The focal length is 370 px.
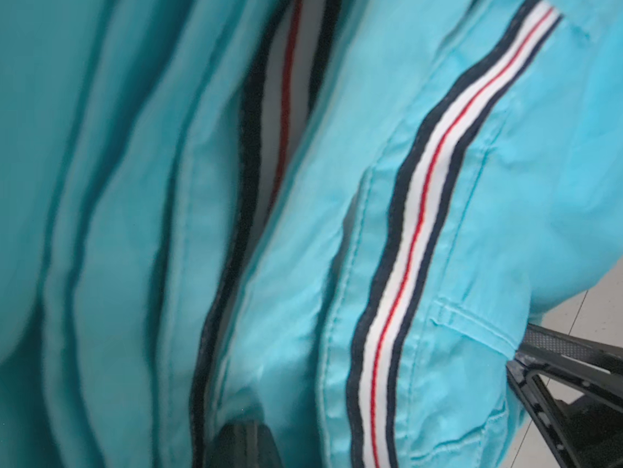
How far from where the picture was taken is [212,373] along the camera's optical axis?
90 millimetres

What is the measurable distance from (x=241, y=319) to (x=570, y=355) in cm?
20.8

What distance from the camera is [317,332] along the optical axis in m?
0.11

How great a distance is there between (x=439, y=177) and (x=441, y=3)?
0.04 meters

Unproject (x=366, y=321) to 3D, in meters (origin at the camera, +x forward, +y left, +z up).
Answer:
(0.114, -0.015, -0.024)

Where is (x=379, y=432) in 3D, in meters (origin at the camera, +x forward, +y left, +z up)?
(0.127, -0.021, -0.060)

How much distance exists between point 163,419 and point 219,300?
0.097ft

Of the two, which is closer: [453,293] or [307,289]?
[307,289]

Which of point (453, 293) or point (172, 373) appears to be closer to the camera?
point (172, 373)

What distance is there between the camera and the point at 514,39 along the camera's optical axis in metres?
0.09

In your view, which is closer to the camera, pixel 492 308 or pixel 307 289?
pixel 307 289

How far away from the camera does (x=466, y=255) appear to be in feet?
0.41

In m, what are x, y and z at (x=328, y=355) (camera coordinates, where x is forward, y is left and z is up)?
(0.109, -0.004, -0.032)

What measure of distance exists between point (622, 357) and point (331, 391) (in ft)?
0.62

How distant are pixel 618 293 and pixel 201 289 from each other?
75.9 centimetres

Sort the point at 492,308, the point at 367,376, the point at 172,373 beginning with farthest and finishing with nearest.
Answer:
the point at 492,308 → the point at 367,376 → the point at 172,373

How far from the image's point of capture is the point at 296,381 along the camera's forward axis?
105 millimetres

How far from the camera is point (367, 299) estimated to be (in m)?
0.11

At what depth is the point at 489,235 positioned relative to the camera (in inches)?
5.00

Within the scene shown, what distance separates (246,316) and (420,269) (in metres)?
0.06

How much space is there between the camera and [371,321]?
0.379 ft

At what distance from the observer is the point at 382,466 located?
0.426 ft

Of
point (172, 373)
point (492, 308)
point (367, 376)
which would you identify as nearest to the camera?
point (172, 373)
